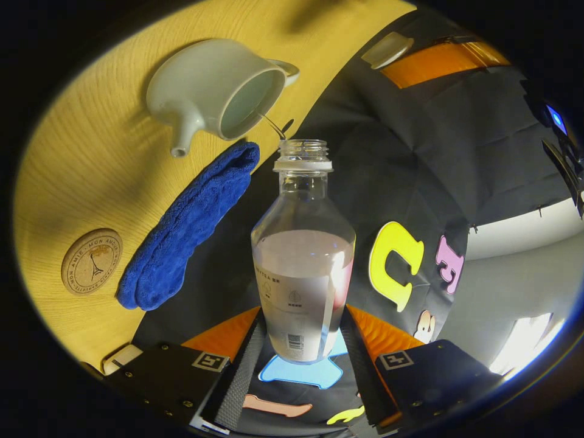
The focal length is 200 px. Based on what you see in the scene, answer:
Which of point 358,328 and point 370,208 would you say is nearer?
point 358,328

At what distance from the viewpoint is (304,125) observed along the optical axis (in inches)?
21.99

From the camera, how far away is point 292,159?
3.67 inches

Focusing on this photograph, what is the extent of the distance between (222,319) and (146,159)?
0.47 metres

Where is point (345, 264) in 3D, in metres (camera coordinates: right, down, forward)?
(0.026, 0.025, 0.089)

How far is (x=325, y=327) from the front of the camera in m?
0.10

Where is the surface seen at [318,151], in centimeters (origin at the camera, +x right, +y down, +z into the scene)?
(1.3, -3.8, 9.1)

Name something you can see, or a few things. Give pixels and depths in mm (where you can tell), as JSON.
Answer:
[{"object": "round cork coaster", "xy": [92, 261]}, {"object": "white teapot", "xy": [215, 91], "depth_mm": 76}, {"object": "clear water bottle", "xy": [303, 267]}]

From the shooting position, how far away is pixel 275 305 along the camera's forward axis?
9.5cm

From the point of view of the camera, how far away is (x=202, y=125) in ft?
0.30

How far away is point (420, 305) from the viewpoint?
667 mm

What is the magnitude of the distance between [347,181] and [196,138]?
0.48m

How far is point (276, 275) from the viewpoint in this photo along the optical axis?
0.09 metres

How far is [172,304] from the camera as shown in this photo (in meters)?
0.40

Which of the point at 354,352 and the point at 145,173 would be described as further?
the point at 145,173

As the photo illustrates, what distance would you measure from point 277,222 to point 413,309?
907mm

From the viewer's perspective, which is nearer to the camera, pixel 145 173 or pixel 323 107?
pixel 145 173

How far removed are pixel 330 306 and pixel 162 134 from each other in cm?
20.8
